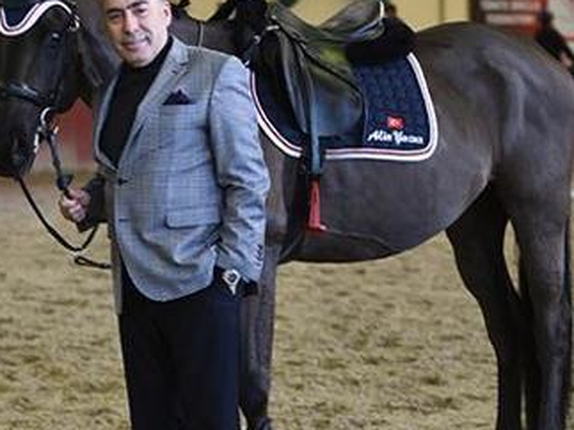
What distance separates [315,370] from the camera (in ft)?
26.3

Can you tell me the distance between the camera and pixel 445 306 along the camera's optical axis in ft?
32.5

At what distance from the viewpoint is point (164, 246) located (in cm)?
423

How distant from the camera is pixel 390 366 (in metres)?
8.06

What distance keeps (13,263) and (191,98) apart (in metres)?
7.87

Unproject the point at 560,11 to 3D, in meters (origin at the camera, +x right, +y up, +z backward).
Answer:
(3.52, 2.62, -24.44)

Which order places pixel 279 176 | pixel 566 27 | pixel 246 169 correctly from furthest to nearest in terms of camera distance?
pixel 566 27
pixel 279 176
pixel 246 169

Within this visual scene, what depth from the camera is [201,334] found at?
4.26 meters

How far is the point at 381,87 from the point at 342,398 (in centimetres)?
213

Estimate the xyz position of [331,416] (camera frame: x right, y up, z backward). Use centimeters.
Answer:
(16, -74, -697)

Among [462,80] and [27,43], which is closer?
[27,43]

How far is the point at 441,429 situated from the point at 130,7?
2.96 metres

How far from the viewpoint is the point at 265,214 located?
4.75 metres

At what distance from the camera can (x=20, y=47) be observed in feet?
15.7

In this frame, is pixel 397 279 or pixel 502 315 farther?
pixel 397 279

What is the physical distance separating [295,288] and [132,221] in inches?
254

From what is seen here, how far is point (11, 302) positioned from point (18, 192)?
7.45 m

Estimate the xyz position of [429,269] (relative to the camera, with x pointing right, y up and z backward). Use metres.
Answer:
(0.87, -0.33, -11.63)

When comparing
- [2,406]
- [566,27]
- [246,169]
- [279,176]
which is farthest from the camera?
[566,27]

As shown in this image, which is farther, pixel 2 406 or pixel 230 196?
pixel 2 406

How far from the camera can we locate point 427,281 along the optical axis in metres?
11.0

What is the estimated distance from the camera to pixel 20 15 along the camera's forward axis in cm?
479

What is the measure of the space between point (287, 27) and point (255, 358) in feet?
3.02
